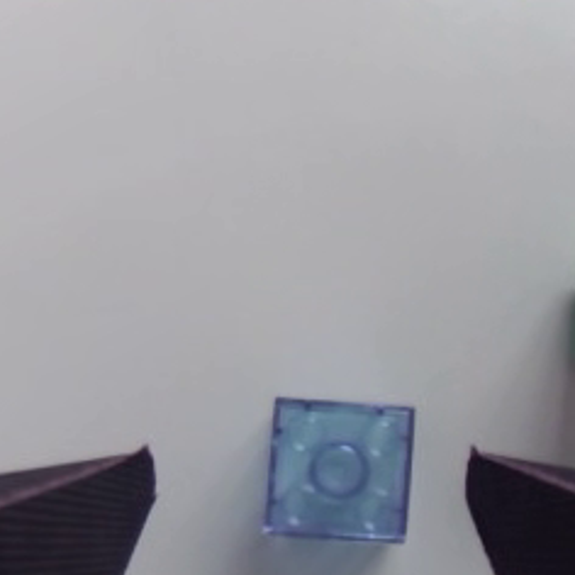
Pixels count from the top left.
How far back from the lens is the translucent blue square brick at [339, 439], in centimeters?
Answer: 11.8 cm.
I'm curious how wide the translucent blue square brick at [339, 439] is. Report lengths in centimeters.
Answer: 3.0 cm.
